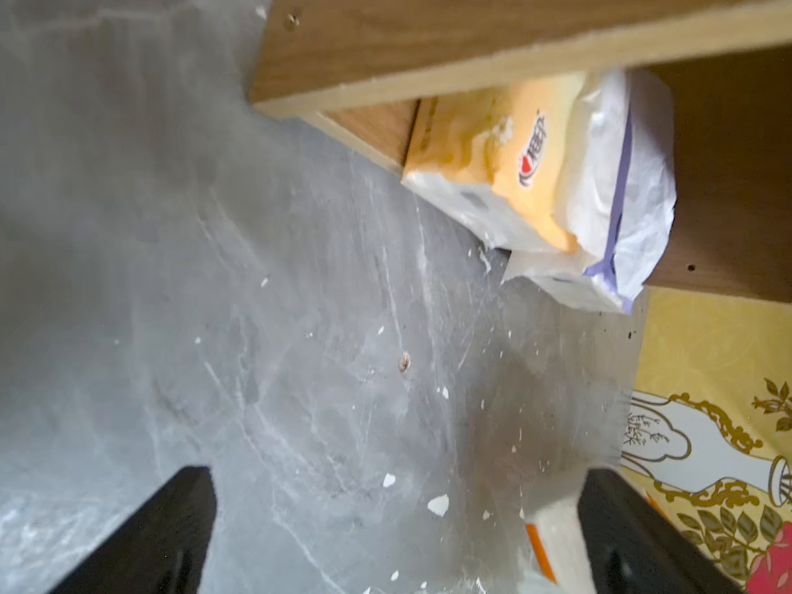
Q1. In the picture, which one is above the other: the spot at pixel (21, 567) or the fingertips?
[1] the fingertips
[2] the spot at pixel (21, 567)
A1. 1

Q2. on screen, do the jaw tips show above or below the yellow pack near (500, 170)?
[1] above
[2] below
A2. 2

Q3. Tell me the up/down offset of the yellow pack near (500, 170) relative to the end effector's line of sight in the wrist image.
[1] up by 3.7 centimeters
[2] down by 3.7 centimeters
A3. 1

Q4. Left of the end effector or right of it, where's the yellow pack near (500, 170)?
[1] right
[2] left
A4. 1

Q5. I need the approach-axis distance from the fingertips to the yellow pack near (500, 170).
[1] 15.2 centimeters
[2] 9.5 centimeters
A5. 2

